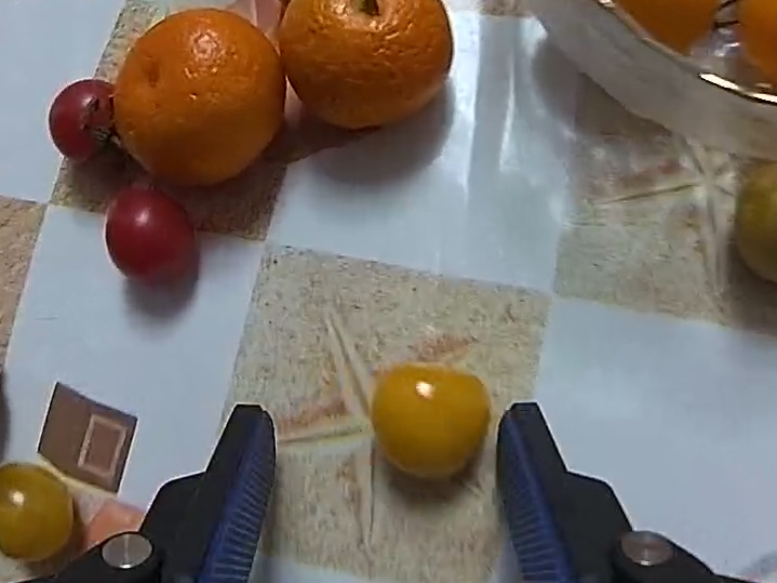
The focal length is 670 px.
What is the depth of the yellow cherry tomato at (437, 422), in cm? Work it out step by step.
Physical size ~ 2.1 cm
Opposite edges: (370, 411), (485, 430)
Apparent size = sqrt((485 - 370)**2 + (430 - 411)**2) = 117 px
Distance = focal length * physical size / apparent size = 670 * 2.1 / 117 = 12.0 cm
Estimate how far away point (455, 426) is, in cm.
11.4
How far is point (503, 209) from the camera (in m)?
0.139
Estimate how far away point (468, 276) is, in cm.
13.7
